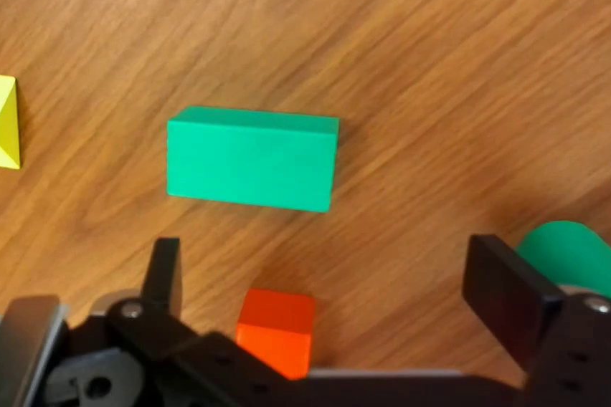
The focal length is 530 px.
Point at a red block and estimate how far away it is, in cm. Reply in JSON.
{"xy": [277, 330], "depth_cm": 21.2}
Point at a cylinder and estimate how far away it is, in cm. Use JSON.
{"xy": [589, 262], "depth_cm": 17.6}
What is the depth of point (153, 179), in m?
0.240
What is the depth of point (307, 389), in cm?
8.4
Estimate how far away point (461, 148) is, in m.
0.209
